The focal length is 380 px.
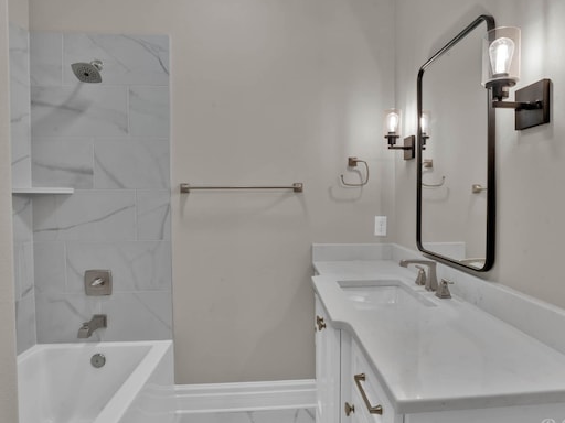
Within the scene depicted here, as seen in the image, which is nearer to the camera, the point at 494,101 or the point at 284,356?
the point at 494,101

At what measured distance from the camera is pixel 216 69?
85.6 inches

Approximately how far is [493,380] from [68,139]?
2.27m

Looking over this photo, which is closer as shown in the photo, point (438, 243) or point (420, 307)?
point (420, 307)

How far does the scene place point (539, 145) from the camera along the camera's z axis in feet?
3.36

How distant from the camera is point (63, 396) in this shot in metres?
2.15

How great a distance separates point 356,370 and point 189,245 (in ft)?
4.42

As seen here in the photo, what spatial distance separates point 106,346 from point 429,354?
1.88m

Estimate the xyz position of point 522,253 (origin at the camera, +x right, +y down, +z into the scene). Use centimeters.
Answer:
(73, 13, 110)

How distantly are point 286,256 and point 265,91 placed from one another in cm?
97

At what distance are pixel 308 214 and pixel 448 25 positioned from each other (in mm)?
1196

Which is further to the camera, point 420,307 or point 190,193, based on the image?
point 190,193

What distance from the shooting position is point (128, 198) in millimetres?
2195

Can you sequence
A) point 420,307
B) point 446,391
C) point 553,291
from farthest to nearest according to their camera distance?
point 420,307
point 553,291
point 446,391

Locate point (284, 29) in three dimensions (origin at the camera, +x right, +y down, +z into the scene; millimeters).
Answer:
(13, -1064, 2180)

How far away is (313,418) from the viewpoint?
2.13m

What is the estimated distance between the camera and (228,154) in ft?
7.20

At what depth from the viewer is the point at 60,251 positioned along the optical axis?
7.27 feet

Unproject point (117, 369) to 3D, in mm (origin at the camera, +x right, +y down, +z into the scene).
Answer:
(-904, 872, 2173)

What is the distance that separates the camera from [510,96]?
1148mm

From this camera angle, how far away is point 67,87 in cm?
215

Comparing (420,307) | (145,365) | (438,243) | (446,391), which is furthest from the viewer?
(145,365)

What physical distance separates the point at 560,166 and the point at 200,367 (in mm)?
2038
